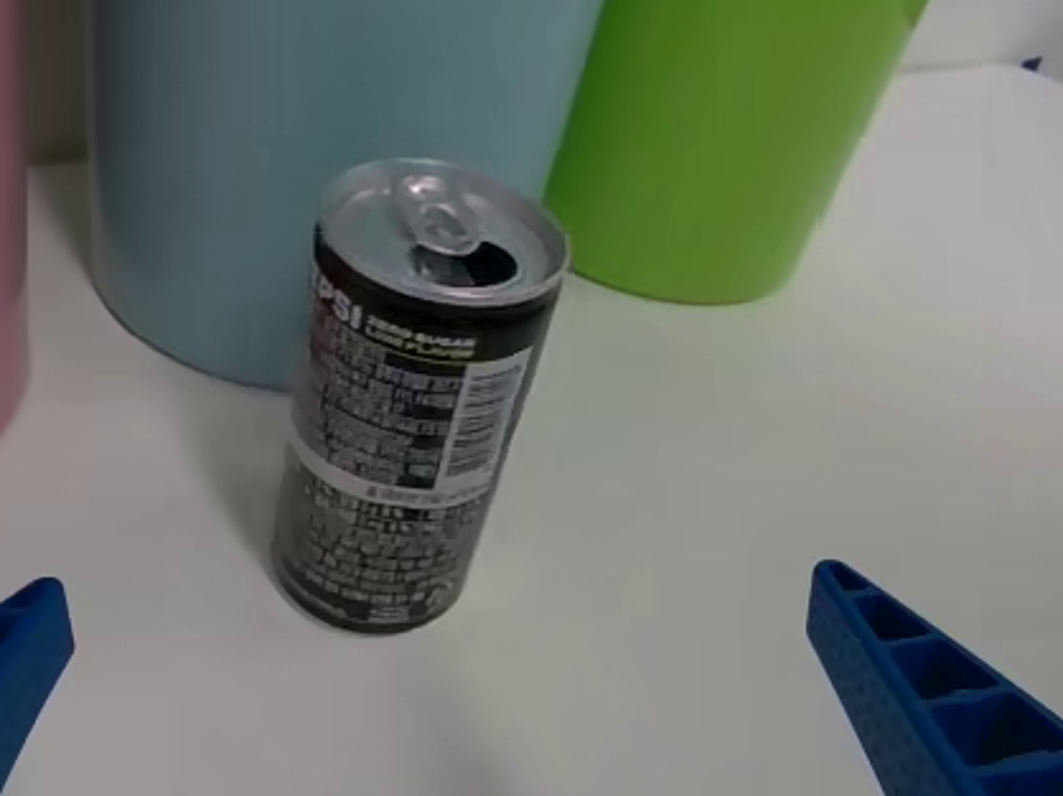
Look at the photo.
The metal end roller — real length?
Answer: No metal end roller visible.
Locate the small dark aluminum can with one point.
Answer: 415,398
